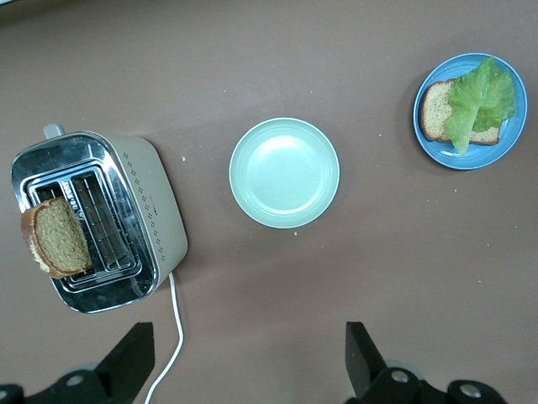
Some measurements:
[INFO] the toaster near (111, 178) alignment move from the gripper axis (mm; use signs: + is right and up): -204, 74
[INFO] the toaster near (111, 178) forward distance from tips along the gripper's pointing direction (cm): 27.5
